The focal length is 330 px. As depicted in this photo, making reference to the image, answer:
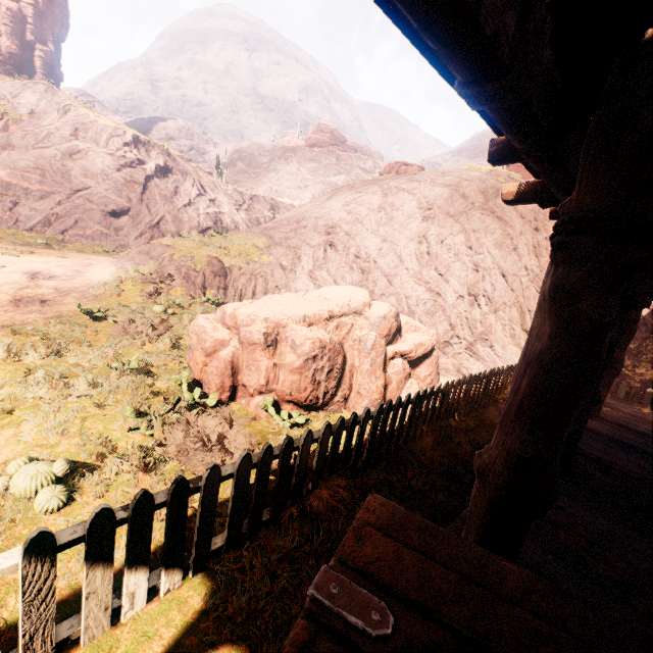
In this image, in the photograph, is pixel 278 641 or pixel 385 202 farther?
pixel 385 202

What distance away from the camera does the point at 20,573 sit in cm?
171

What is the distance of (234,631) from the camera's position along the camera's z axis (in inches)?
91.7

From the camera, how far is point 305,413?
5562 mm

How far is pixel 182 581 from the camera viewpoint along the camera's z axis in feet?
8.54

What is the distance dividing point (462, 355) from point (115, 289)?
466 inches

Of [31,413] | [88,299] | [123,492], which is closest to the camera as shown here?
[123,492]

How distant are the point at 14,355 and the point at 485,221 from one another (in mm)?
14980

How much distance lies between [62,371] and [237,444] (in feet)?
11.3

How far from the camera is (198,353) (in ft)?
18.3

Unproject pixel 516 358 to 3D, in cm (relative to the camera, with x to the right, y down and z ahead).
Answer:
(623, 105, 1070)

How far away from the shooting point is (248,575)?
2656mm

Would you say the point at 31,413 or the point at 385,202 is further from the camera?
the point at 385,202

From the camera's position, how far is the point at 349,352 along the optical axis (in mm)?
5930

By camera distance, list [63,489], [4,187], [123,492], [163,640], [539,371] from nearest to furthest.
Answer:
[539,371] → [163,640] → [63,489] → [123,492] → [4,187]

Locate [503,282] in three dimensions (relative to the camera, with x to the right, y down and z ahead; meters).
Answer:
(6.54, -1.64, 12.07)

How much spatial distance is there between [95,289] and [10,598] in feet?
34.8

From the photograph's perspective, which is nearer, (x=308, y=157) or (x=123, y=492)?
(x=123, y=492)

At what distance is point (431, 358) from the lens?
708 cm

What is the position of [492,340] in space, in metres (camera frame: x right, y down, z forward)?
(5.60, 0.47, 11.02)

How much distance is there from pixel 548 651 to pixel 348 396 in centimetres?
515

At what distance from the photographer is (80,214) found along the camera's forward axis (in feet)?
74.4

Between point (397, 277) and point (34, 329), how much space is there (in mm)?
10986
